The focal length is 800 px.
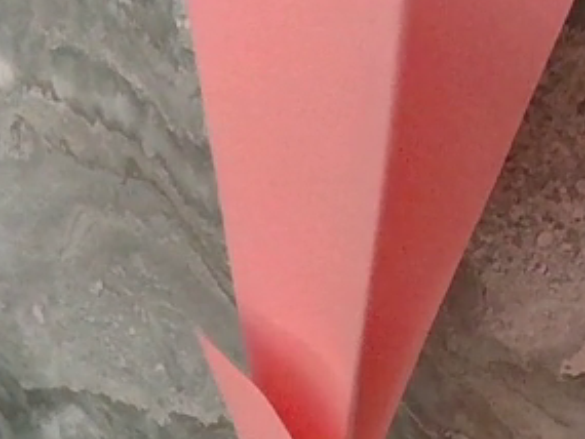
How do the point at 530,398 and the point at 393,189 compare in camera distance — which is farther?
the point at 530,398

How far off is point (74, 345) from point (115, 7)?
0.17 m

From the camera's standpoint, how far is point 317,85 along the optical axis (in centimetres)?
13.0

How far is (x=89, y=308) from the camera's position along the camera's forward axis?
1.022 feet

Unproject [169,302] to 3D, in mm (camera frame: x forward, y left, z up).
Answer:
(252, 38, -26)

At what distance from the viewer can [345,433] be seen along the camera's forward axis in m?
0.11

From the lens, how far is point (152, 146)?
229 mm

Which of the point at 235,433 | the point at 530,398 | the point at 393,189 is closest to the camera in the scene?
the point at 393,189

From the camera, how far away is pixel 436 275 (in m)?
0.12

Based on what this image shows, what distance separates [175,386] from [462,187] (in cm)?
17.5

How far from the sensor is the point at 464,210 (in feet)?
0.40

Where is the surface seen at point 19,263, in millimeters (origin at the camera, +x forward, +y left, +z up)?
(365, 122, -20)

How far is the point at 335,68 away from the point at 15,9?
18.5cm

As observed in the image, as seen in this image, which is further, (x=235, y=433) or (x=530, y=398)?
(x=235, y=433)

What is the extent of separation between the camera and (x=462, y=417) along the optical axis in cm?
16.0

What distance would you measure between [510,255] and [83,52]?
0.16 metres

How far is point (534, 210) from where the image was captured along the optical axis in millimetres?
130

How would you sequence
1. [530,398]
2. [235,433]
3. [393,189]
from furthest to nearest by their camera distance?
[235,433] > [530,398] > [393,189]

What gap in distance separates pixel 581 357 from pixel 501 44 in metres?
0.06

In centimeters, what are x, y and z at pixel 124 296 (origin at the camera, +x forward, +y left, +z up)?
(28.0, 5.8, -2.7)

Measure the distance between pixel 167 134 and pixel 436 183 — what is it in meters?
0.12

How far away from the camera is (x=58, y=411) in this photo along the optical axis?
391mm
